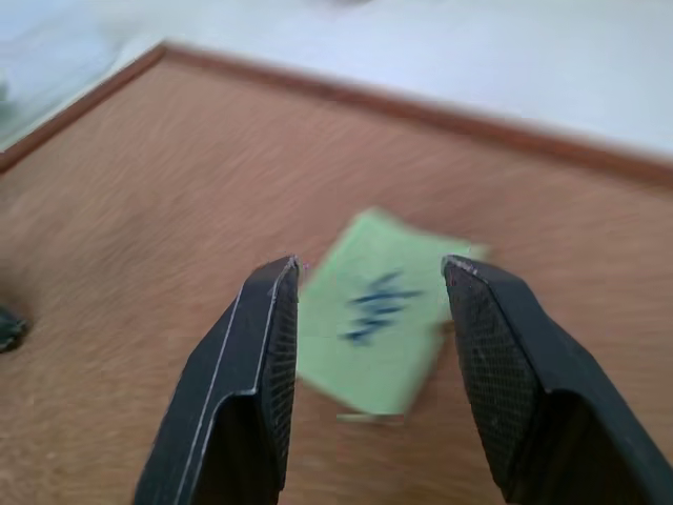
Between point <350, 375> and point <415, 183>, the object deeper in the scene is point <415, 183>.
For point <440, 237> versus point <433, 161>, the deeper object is point <433, 161>.
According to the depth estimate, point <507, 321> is 0.068 m from the camera.
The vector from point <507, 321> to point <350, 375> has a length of 0.081 m.
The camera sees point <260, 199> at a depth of 0.205 m.
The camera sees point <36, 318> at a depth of 0.185 m.
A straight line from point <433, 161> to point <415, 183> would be 0.016 m long.
